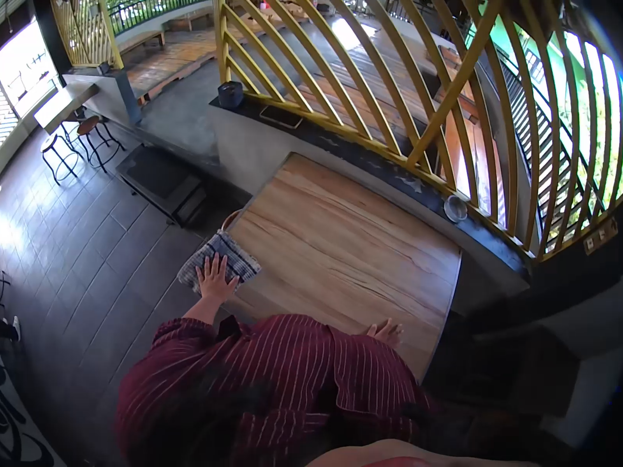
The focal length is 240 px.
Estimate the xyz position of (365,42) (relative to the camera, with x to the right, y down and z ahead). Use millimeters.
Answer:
(188, -586, 551)

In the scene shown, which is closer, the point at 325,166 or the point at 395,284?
the point at 395,284

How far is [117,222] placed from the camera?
58.59 inches

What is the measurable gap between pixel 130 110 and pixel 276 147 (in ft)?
4.98

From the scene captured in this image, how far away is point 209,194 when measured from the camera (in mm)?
1627

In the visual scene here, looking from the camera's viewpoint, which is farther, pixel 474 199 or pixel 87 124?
pixel 87 124

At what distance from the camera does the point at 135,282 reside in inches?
49.27

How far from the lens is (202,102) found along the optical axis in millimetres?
1511

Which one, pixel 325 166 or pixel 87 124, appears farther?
pixel 87 124

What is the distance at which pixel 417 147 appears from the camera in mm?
774

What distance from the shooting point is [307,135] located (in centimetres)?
89.1

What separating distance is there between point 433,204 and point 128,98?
2195 mm

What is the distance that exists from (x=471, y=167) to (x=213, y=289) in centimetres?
97.6

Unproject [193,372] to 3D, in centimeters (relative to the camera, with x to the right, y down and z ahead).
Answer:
(-11.3, 14.0, 18.7)

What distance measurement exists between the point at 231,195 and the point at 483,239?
1628 mm

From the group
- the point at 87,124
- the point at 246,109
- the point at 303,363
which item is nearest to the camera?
the point at 303,363

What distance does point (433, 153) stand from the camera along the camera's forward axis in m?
1.18

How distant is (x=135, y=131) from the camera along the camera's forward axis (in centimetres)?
148.9

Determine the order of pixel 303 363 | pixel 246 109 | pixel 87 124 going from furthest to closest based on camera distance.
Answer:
pixel 87 124 > pixel 246 109 > pixel 303 363

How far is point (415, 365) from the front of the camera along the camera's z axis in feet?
2.08

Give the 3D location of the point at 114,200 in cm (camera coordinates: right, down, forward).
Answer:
(-171.8, -28.7, 156.3)

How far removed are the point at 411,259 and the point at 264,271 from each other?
516 millimetres

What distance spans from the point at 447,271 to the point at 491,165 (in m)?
0.44
